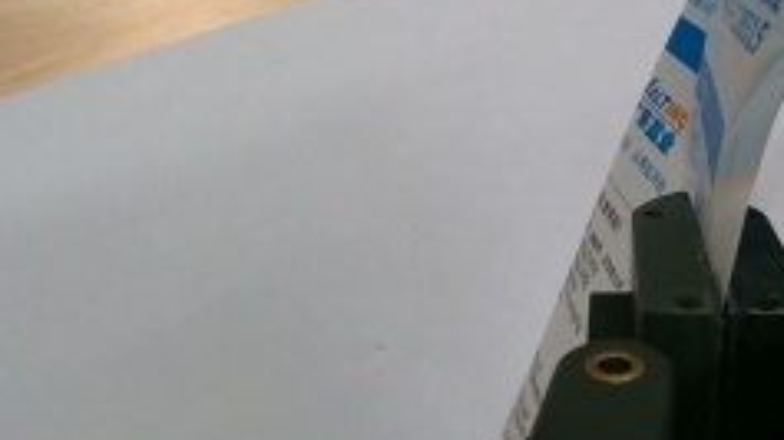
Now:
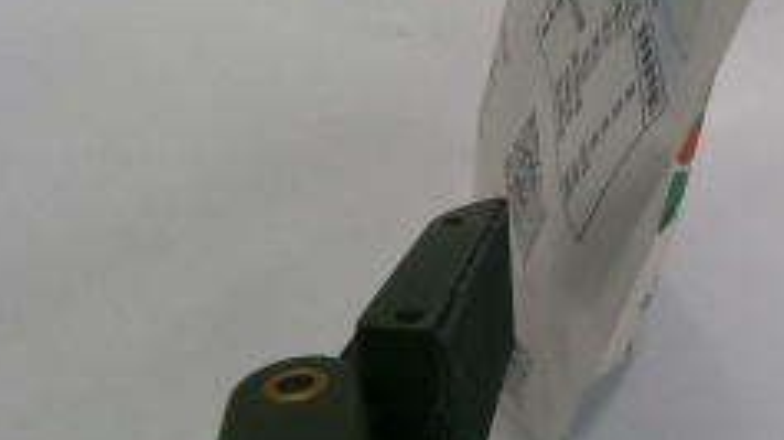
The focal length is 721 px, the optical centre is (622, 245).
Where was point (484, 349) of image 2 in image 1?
on the gripper
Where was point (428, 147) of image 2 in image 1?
out of view
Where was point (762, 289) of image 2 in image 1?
out of view
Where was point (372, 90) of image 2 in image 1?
[346, 407]
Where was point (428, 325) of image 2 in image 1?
on the gripper
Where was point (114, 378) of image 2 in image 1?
out of view
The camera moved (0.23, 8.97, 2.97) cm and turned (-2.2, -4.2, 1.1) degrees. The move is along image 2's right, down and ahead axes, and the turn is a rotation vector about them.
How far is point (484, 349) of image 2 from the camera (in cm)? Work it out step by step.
Match in image 1: it moves with the camera, so can't triangulate
Depth by eye ≈ 9.1 cm
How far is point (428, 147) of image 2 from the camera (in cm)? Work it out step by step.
Match in image 1: out of view, so can't triangulate
Depth by eye ≈ 20.2 cm
